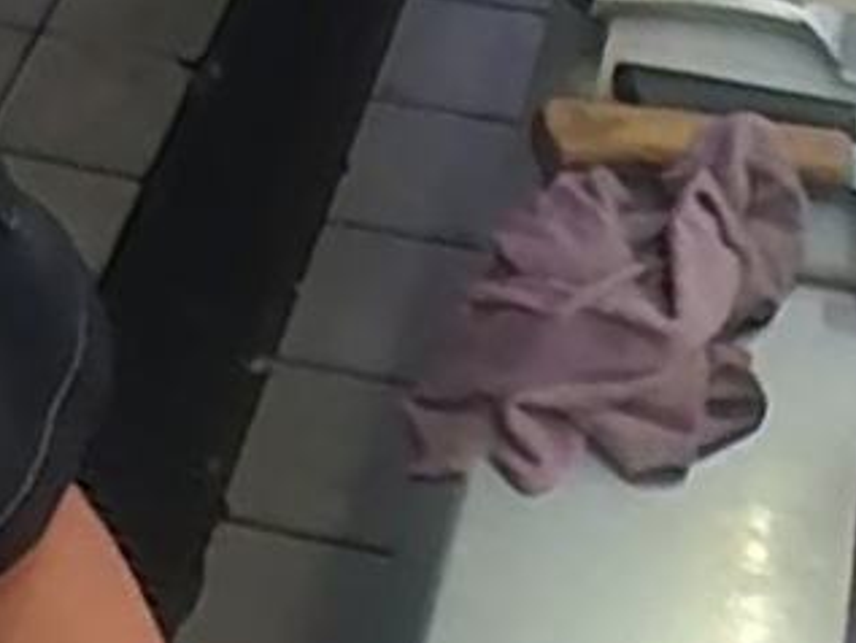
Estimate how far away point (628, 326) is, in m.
0.726
